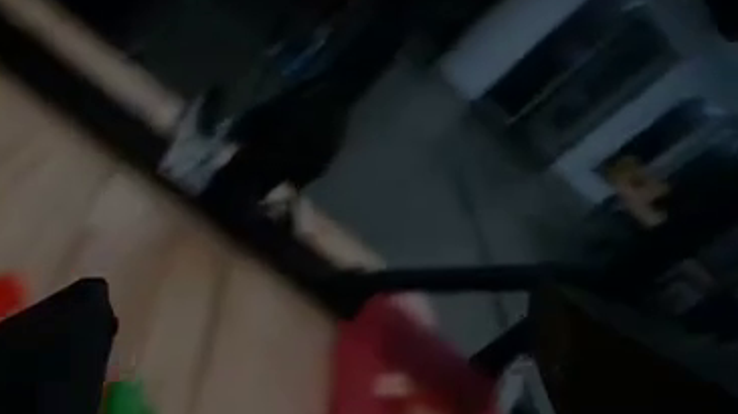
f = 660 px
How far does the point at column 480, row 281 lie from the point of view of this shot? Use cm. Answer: 73.8 centimeters
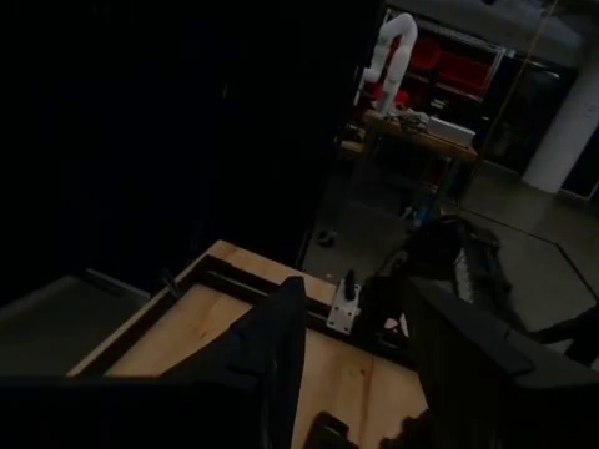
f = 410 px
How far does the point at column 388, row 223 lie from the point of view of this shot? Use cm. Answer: 349.6 centimeters
